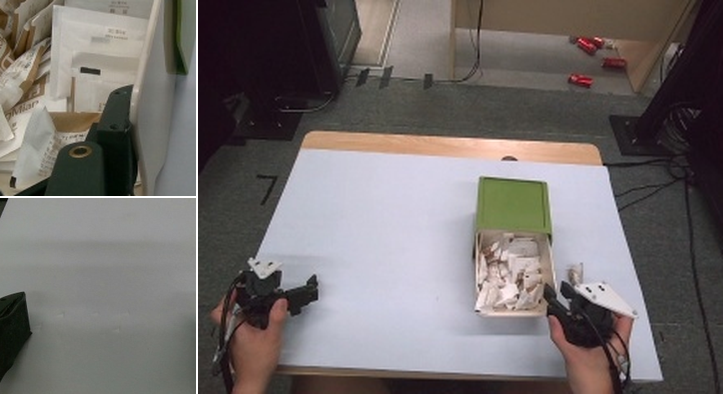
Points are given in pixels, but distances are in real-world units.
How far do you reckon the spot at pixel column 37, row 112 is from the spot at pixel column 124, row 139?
approx. 56 mm

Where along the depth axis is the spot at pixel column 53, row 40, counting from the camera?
approx. 149 mm

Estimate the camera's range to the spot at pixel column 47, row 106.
approx. 155 mm

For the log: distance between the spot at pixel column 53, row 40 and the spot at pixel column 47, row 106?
approx. 36 mm

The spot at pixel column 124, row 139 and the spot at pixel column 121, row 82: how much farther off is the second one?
approx. 66 mm

